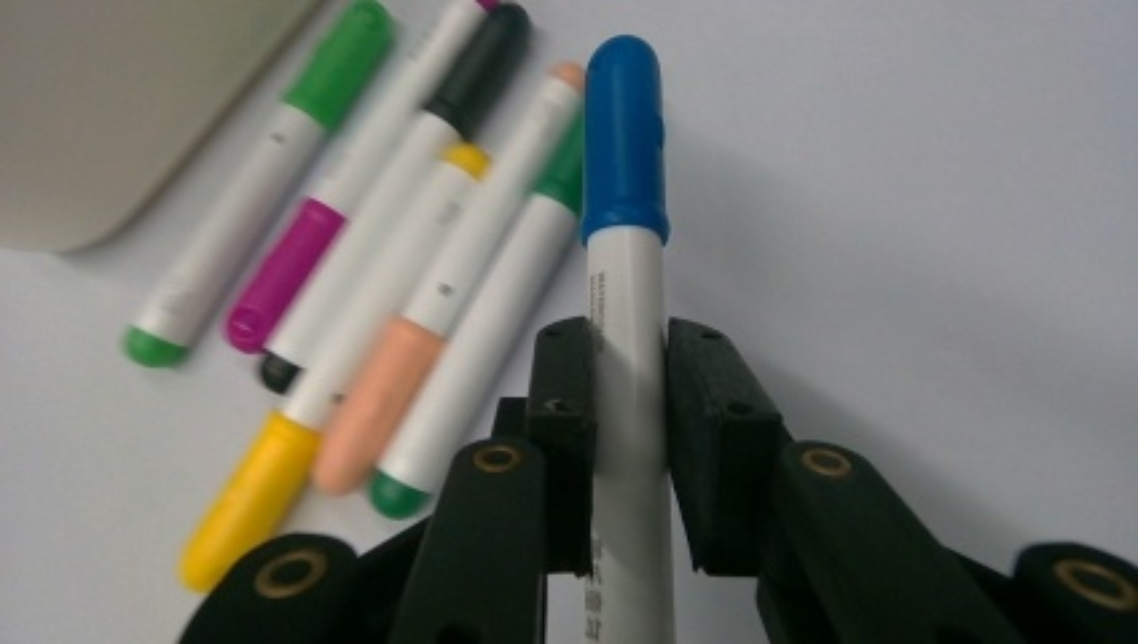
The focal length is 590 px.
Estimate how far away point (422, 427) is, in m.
0.143
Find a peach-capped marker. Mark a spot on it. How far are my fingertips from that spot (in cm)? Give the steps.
Where the fingertips would meet: pixel (614, 356), depth ~ 11.2 cm
Peach-capped marker: pixel (411, 336), depth ~ 15.1 cm
Forward = object depth - fingertip depth = 15.1 - 11.2 = 3.9 cm
Right of the fingertips ~ -4.9 cm
Down from the fingertips ~ -0.3 cm
Total distance = sqrt(forward**2 + right**2 + down**2) = sqrt(3.9**2 + (-4.9)**2 + (-0.3)**2) = 6.3 cm
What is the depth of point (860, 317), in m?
0.144
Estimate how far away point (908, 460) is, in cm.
13.3
